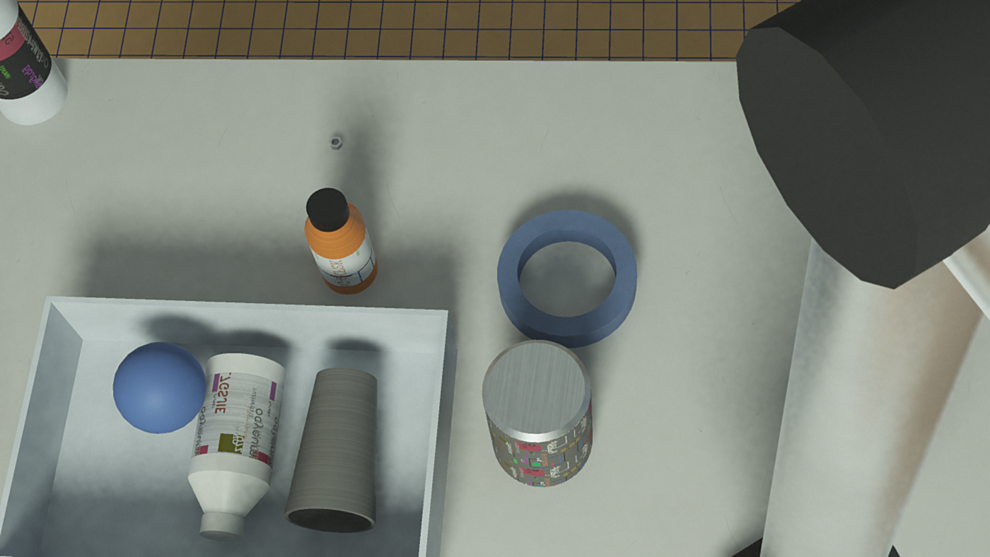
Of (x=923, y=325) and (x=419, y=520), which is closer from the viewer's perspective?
(x=923, y=325)

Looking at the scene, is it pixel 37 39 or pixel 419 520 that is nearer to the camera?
pixel 419 520

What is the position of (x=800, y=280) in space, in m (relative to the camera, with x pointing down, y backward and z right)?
(0.001, -1.117, 0.235)

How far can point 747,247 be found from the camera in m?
1.133

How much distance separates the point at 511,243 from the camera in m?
1.122

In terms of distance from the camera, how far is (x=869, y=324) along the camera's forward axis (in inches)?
19.15

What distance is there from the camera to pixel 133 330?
1.111m

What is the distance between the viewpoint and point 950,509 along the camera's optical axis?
1.033 m

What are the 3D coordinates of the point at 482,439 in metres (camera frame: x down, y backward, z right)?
(0.120, -1.080, -0.009)

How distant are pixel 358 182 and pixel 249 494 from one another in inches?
11.24

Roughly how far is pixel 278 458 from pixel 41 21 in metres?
1.239

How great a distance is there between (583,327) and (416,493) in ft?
0.575

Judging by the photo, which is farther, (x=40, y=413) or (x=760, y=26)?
(x=40, y=413)

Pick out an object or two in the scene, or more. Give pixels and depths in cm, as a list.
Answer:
- bottle [235,440]: 102.9 cm

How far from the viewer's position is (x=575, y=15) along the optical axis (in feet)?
6.683

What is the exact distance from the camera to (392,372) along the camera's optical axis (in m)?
1.105

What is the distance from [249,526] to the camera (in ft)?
3.481

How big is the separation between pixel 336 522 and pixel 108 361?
8.98 inches
